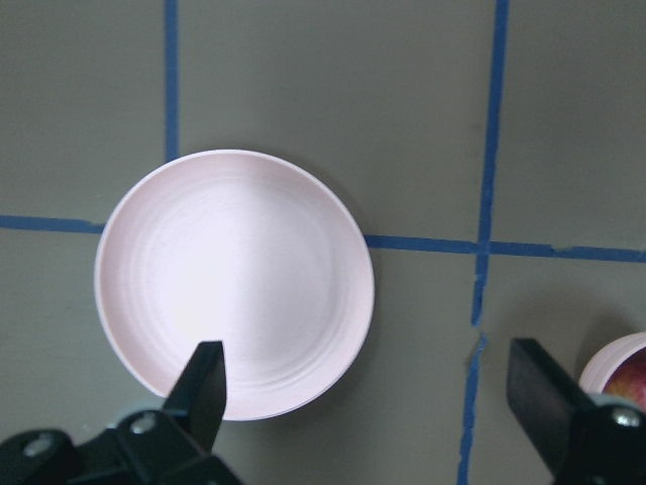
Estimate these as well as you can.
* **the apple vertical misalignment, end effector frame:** down 10.0 cm
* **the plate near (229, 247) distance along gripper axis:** 19.8 cm
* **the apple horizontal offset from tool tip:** right 19.8 cm
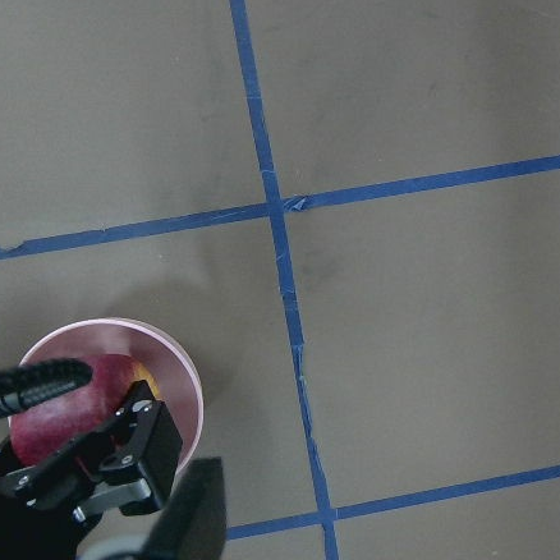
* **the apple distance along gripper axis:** 16.1 cm
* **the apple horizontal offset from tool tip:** left 18.6 cm
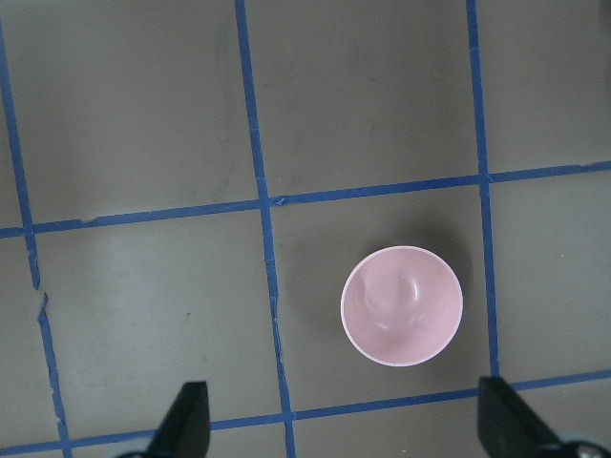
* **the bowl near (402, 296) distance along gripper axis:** 31.6 cm
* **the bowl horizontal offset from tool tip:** right 8.7 cm
